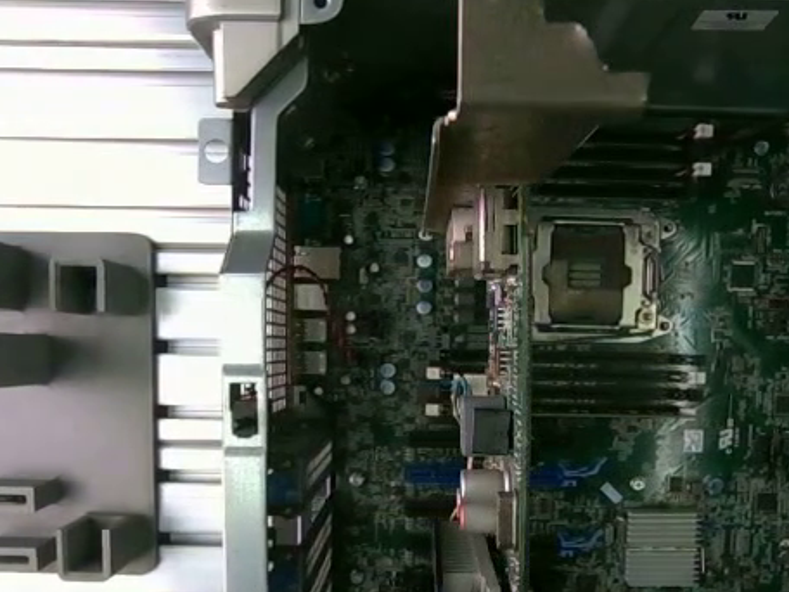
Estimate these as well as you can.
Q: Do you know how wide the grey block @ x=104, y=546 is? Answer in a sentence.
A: The span of the grey block @ x=104, y=546 from edge to edge is 5.7 cm.
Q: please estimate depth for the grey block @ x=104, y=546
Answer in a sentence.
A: The z-distance from the camera to the grey block @ x=104, y=546 is 37.7 cm.
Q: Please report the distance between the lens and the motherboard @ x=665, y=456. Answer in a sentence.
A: The picture puts the motherboard @ x=665, y=456 at a depth of 39.8 cm.
